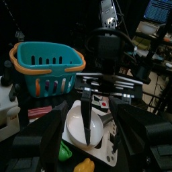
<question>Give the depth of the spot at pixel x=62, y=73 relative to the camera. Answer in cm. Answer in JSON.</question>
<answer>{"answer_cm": 36.6}</answer>
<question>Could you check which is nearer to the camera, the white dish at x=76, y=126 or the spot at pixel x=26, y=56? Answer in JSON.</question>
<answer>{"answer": "white dish at x=76, y=126"}</answer>
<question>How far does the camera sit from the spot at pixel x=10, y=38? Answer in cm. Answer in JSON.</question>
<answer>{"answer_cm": 65.0}</answer>
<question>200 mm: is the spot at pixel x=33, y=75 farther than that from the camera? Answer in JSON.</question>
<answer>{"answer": true}</answer>
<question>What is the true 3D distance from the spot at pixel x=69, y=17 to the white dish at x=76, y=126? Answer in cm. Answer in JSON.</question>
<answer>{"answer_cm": 52.8}</answer>
